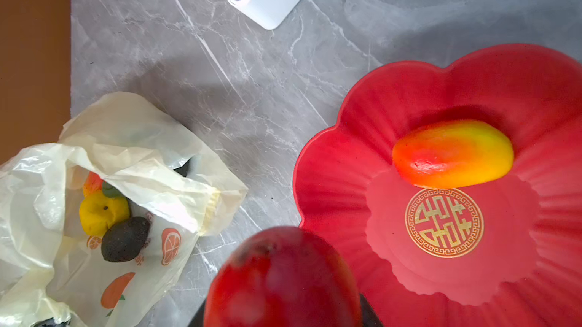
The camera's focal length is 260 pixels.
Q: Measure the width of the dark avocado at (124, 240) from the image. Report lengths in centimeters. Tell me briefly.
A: Width-wise, the dark avocado at (124, 240) comes in at 6.3 cm.
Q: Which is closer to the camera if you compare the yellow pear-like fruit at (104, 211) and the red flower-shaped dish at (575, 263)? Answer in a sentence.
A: Between the yellow pear-like fruit at (104, 211) and the red flower-shaped dish at (575, 263), the lens is nearest to the red flower-shaped dish.
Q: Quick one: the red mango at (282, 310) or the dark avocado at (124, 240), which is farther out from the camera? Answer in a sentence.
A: Between the dark avocado at (124, 240) and the red mango at (282, 310), the greater distance from the camera belongs to the dark avocado.
